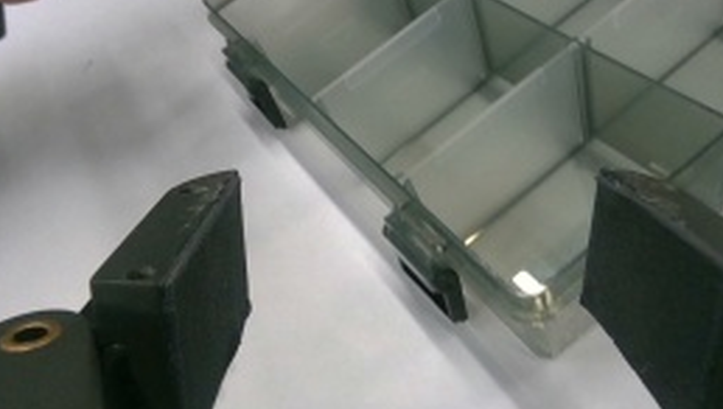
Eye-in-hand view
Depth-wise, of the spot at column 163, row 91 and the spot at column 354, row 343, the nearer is the spot at column 354, row 343.
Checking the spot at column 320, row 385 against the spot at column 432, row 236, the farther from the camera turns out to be the spot at column 320, row 385.
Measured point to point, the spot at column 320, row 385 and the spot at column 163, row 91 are 184 millimetres apart.
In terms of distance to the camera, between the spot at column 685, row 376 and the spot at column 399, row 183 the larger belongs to the spot at column 399, row 183.
